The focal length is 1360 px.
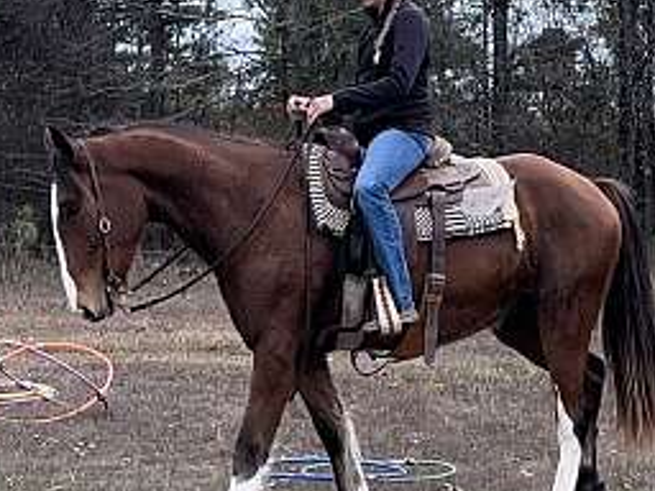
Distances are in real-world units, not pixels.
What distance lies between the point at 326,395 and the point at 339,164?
1.08 meters

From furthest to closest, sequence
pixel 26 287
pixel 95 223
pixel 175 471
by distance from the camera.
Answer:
pixel 26 287, pixel 175 471, pixel 95 223

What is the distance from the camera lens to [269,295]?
5.97m

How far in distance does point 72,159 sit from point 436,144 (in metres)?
1.72

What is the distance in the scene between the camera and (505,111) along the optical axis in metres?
29.5

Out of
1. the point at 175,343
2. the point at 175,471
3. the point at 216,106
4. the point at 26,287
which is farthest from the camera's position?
the point at 216,106

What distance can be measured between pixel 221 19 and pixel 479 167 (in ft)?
66.2

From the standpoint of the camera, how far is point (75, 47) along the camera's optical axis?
2767cm

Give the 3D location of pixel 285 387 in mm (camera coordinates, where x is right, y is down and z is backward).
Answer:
(-182, 616, -5909)

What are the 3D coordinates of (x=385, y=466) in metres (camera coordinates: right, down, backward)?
(0.34, 1.31, -8.05)

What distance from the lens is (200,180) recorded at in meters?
6.09

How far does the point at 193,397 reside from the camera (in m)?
10.7

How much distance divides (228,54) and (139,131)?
2007 cm

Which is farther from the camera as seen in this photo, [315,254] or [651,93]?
[651,93]

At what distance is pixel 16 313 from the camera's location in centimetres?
1705

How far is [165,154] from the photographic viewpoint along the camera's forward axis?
239 inches

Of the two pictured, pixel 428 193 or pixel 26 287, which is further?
pixel 26 287

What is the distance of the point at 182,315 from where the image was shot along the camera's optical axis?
17610 mm

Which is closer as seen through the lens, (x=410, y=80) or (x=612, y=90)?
(x=410, y=80)

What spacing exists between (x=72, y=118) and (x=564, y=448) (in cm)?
2244

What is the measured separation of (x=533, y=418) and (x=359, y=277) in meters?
4.26

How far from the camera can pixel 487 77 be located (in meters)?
29.7

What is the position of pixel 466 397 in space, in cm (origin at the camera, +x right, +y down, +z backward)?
(113, 123, -1097)
